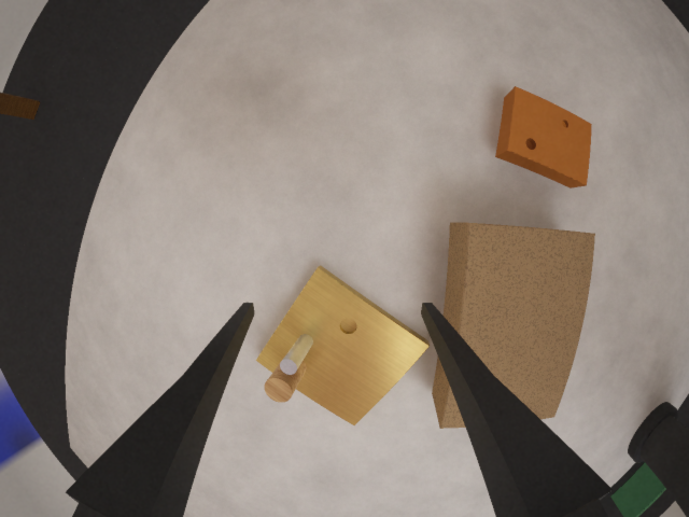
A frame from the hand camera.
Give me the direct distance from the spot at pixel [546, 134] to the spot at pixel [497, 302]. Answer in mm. about 121 mm
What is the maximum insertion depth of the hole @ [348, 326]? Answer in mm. about 5 mm
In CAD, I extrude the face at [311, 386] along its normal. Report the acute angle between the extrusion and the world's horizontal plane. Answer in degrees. about 90°
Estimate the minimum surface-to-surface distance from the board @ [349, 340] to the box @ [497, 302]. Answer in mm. about 9 mm
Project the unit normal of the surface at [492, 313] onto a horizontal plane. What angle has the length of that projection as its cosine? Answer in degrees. about 90°
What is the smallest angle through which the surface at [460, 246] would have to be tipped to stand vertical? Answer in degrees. about 0°
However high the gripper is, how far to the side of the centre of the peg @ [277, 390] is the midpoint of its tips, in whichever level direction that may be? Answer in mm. about 87 mm
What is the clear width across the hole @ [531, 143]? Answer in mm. about 8 mm
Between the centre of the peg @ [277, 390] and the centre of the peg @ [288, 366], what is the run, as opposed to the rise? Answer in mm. about 25 mm
